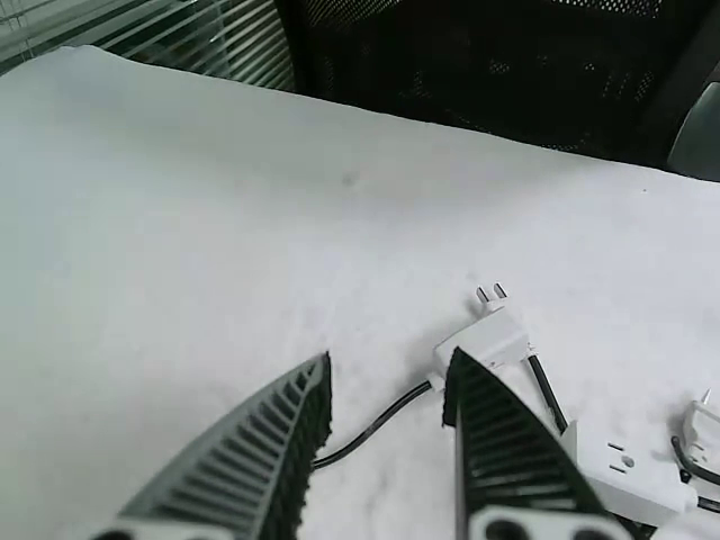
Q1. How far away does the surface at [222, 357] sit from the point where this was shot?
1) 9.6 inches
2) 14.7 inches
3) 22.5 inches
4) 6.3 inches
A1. 1) 9.6 inches

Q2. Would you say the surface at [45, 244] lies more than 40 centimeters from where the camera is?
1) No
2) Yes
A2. 1) No

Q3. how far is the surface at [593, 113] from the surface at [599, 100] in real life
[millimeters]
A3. 12 millimeters

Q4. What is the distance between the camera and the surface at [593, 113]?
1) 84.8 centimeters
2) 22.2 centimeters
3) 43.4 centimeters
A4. 3) 43.4 centimeters

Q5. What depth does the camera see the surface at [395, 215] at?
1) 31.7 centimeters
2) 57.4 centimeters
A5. 1) 31.7 centimeters

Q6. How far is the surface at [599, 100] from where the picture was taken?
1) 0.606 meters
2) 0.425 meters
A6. 2) 0.425 meters

